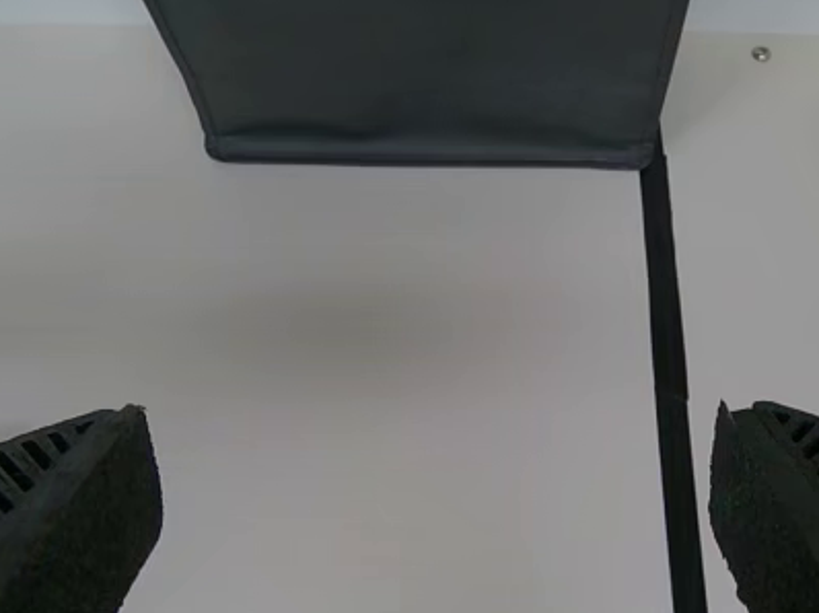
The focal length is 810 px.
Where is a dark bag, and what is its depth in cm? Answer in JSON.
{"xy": [342, 21], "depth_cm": 44.1}
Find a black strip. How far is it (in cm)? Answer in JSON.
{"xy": [659, 223], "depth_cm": 52.4}
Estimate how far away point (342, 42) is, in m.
0.46
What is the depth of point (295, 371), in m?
0.48
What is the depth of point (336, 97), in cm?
49.5
